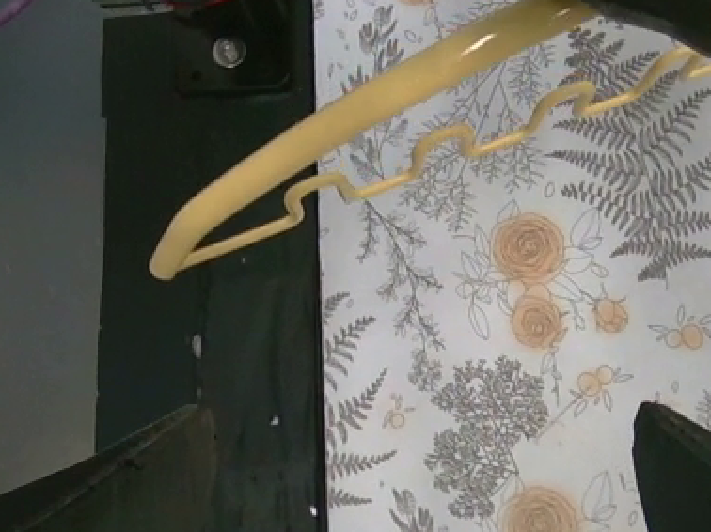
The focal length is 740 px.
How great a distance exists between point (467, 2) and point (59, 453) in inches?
13.43

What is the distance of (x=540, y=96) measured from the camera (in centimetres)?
42.0

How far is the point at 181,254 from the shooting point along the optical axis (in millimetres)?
253

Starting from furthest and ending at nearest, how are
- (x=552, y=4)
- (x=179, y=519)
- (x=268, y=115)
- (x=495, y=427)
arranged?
(x=268, y=115) → (x=495, y=427) → (x=552, y=4) → (x=179, y=519)

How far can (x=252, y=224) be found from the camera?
0.424 m

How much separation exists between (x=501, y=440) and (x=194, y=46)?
28.6 centimetres

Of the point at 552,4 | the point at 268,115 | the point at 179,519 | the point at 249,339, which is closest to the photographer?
the point at 179,519

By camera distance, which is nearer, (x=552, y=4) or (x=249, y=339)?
(x=552, y=4)

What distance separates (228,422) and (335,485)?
67 millimetres

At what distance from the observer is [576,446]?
366 millimetres

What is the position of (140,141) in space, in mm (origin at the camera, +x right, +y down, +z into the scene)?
(-123, -70, 446)

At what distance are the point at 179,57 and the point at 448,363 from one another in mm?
238

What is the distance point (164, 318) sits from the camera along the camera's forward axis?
41.4 centimetres

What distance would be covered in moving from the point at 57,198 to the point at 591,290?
12.01 inches

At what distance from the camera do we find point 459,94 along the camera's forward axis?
1.400 ft

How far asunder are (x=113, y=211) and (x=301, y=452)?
174 mm

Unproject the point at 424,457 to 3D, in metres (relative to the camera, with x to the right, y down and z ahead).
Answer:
(0.036, 0.099, 0.375)

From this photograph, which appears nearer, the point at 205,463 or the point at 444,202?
the point at 205,463

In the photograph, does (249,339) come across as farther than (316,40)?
No

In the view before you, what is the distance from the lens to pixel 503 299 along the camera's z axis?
0.392m

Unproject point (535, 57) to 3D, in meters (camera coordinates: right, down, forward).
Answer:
(0.104, -0.120, 0.427)

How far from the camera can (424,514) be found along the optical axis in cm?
36.7

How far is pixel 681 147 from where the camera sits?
0.401 meters
